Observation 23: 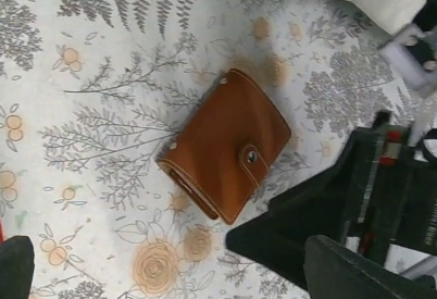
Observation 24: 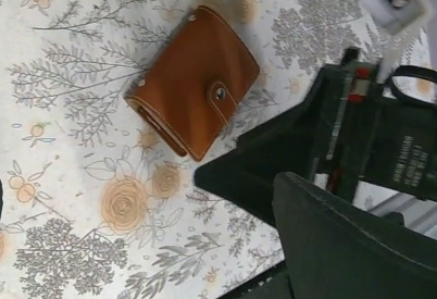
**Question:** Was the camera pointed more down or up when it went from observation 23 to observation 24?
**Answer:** down

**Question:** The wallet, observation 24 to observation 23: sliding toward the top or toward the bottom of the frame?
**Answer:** toward the bottom

